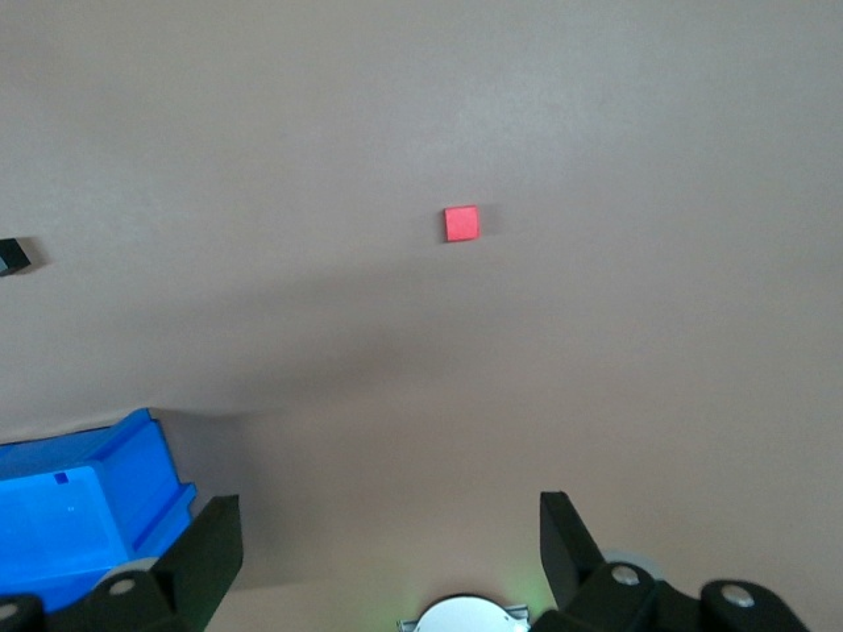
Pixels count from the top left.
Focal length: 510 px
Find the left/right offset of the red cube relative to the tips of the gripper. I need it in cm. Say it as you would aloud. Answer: Right by five centimetres.
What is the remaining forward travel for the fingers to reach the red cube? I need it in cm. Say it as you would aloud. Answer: Forty-one centimetres.
